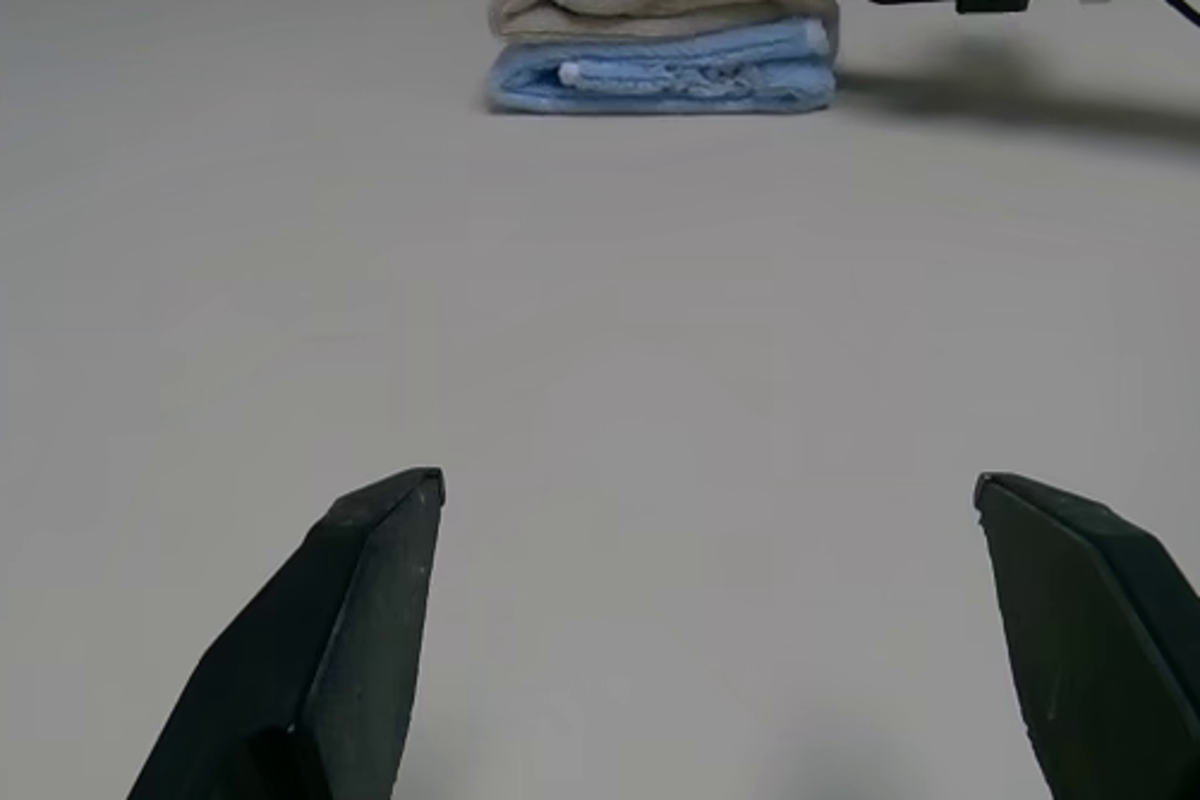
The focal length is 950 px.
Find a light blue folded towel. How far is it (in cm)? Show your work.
Pixel: (667, 65)
Endpoints: (492, 65), (832, 65)
Size in the image = 832 - 492 = 340 px
Actual size ≈ 17.9 cm
Depth = focal length * actual size / size in the image = 950 * 17.9 / 340 = 50.0 cm
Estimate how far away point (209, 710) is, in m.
0.075
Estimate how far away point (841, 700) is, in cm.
20.6
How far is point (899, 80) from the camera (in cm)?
54.5
